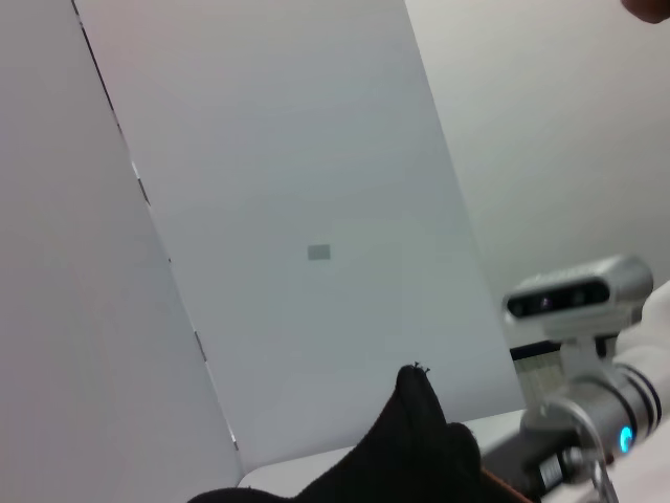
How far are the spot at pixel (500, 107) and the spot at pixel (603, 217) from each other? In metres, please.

0.535 meters

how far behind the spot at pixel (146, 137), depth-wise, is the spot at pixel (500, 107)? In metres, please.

1.362 meters

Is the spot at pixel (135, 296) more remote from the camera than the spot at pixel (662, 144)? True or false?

False

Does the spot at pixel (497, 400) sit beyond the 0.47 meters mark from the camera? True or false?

True

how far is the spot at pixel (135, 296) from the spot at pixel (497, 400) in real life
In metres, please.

0.499 meters

